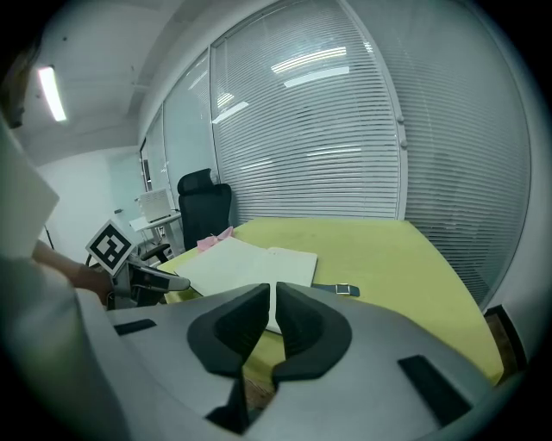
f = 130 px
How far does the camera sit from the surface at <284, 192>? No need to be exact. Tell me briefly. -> Depth: 70 centimetres.
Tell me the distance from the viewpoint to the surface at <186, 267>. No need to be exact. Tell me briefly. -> The camera is 26 centimetres from the surface at <186, 267>.
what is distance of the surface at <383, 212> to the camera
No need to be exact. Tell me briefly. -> Maybe 48 centimetres.
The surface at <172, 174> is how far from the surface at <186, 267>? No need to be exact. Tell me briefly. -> approx 162 centimetres
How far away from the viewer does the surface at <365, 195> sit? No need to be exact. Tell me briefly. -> The surface at <365, 195> sits about 51 centimetres away.
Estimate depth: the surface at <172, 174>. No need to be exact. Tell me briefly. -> Somewhere near 130 centimetres.
